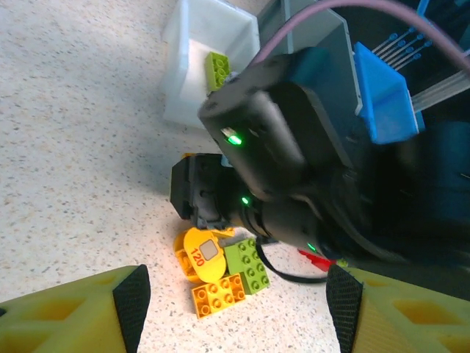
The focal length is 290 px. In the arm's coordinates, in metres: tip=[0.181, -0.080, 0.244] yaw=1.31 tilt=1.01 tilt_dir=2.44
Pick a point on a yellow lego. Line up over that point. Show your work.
Yellow lego: pixel (213, 297)
Spot straight below the gripper: (103, 289)
Error right in the picture ≈ 0.111 m
Error up in the picture ≈ -0.005 m
Picture right, in the arm's axes = (cos(yaw), sin(yaw)) = (cos(1.31), sin(1.31)) = (0.258, 0.966)
Picture up, in the arm's axes = (-sin(yaw), cos(yaw)) = (-0.966, 0.258)
Move = error right × picture right + error up × picture up = 0.111 × (0.258, 0.966) + (-0.005) × (-0.966, 0.258) = (0.033, 0.106) m
New position = tip + move = (0.181, -0.080) + (0.033, 0.106) = (0.214, 0.026) m
Length of the move = √(0.033² + 0.106²) = 0.111 m
Lined up before moving (within 0.02 m)? 0.111 ≥ 0.02, so no
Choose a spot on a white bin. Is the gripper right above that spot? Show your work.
White bin: pixel (201, 27)
Spot straight below the gripper: (103, 289)
Error right in the picture ≈ 0.066 m
Error up in the picture ≈ 0.366 m
Picture right, in the arm's axes = (cos(yaw), sin(yaw)) = (cos(1.31), sin(1.31)) = (0.258, 0.966)
Picture up, in the arm's axes = (-sin(yaw), cos(yaw)) = (-0.966, 0.258)
Move = error right × picture right + error up × picture up = 0.066 × (0.258, 0.966) + 0.366 × (-0.966, 0.258) = (-0.337, 0.158) m
New position = tip + move = (0.181, -0.080) + (-0.337, 0.158) = (-0.156, 0.078) m
Length of the move = √((-0.337)² + 0.158²) = 0.372 m
Lined up (within 0.02 m)? 0.372 ≥ 0.02, so no
